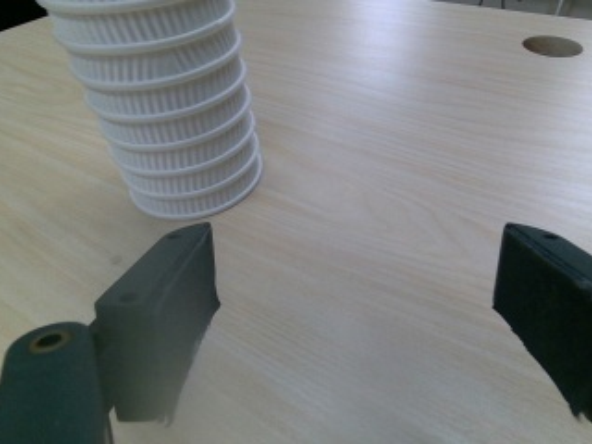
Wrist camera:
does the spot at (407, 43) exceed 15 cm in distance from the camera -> yes
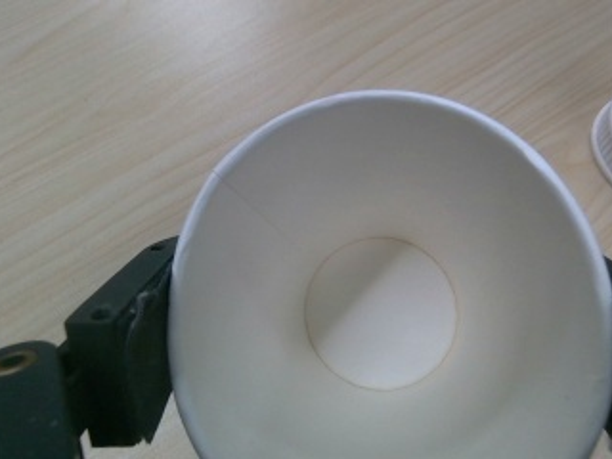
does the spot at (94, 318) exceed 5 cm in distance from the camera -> yes
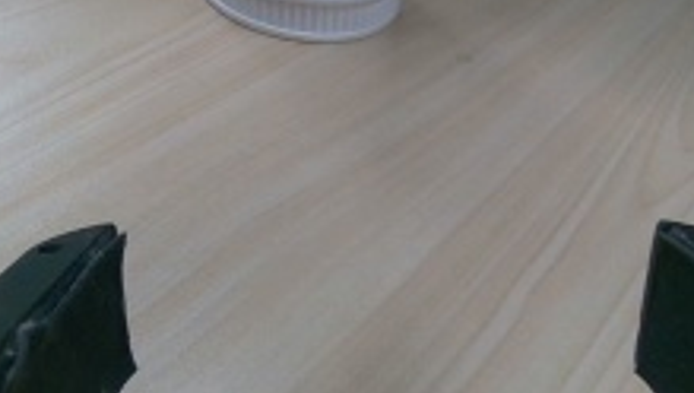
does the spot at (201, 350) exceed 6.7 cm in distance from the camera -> yes
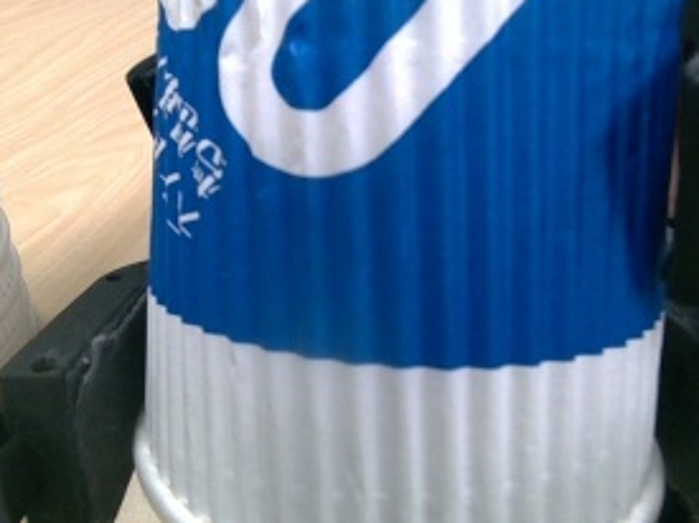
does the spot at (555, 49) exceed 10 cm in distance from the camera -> no
